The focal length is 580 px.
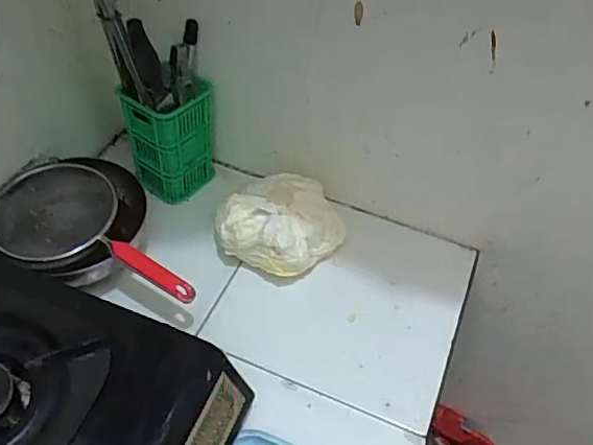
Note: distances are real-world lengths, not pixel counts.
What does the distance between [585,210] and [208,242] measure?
20.44 inches

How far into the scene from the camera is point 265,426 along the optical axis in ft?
2.172

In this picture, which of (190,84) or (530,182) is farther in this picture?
(190,84)

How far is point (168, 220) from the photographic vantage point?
0.881m

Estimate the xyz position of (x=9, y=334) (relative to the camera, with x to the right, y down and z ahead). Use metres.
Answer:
(-0.301, 0.118, 0.606)

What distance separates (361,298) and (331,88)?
28.1 centimetres

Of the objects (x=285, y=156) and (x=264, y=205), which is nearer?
(x=264, y=205)

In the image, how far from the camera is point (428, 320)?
777 millimetres

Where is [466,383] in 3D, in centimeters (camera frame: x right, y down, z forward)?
(31.2, 29.7, 108.5)

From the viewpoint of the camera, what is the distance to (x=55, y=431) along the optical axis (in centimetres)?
52.7

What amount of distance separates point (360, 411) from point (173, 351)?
24.6cm

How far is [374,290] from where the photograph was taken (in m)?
0.794

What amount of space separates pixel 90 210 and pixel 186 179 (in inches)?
6.38

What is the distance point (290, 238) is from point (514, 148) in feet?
0.982

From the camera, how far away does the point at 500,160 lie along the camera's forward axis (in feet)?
2.522

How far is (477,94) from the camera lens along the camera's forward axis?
0.697 metres

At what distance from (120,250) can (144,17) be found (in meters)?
0.397

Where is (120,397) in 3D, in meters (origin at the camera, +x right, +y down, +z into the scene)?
(-0.166, 0.165, 0.547)

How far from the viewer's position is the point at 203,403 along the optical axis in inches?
22.78

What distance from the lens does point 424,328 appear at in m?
0.769

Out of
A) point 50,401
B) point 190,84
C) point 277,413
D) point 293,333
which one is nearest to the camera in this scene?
point 50,401

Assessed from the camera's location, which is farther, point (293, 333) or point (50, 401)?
point (293, 333)

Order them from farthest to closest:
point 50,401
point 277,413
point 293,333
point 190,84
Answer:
point 190,84
point 293,333
point 277,413
point 50,401
